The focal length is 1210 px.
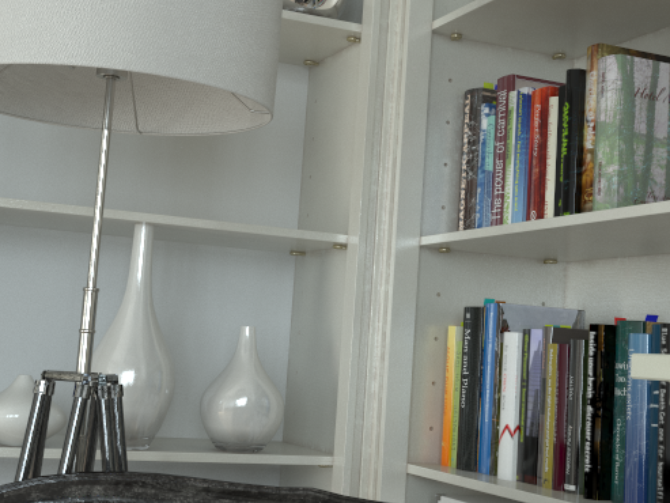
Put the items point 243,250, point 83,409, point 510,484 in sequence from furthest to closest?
point 243,250
point 510,484
point 83,409

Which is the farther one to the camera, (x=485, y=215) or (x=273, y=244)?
(x=273, y=244)

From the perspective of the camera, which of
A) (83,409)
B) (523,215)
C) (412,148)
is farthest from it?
(412,148)

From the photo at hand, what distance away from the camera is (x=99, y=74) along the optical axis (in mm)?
1554

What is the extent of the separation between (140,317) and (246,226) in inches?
9.8

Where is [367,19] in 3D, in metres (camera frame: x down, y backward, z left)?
(-0.44, -2.27, -0.06)

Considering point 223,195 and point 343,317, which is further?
point 223,195

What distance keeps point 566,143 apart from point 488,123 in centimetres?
30

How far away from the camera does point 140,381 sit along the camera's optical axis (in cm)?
207

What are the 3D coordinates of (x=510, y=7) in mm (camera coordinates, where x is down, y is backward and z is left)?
(-424, -2070, -305)

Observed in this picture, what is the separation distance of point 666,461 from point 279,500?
59 centimetres

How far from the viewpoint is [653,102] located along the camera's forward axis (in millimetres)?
1848

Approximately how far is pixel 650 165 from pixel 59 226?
1.11 metres

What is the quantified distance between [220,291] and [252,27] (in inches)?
43.6

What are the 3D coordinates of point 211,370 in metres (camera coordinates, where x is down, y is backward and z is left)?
(0.24, -2.49, 0.25)

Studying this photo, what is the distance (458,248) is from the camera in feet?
7.25

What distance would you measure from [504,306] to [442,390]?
0.25 m

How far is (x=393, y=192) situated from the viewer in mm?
2233

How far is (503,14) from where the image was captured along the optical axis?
6.93ft

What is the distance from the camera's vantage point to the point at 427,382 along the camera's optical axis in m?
2.22

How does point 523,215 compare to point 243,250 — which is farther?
point 243,250

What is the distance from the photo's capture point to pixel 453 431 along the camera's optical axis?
2.17m

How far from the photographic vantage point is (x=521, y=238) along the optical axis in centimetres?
198
